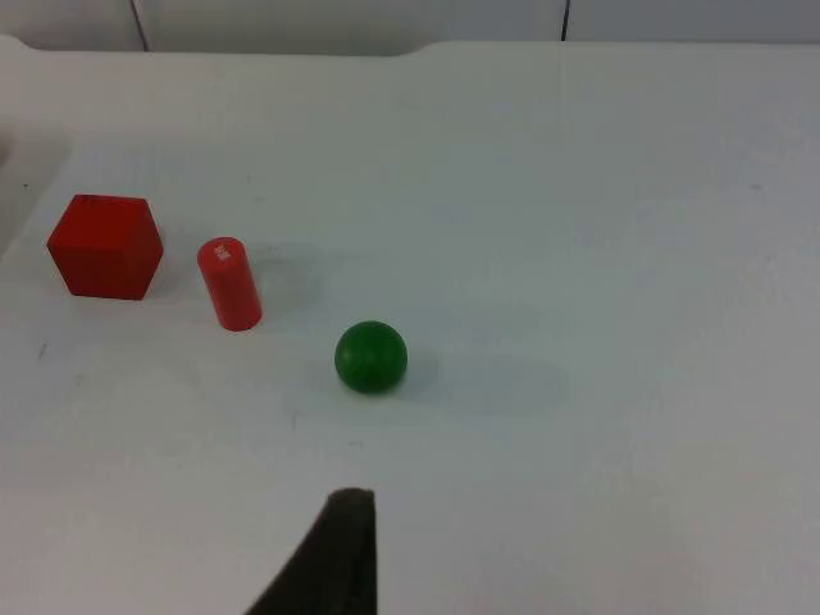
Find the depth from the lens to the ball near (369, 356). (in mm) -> 449 mm.
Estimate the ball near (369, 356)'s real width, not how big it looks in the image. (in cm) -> 4.2 cm.
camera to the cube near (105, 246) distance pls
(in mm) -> 493 mm.
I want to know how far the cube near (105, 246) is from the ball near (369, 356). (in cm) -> 18.6 cm.
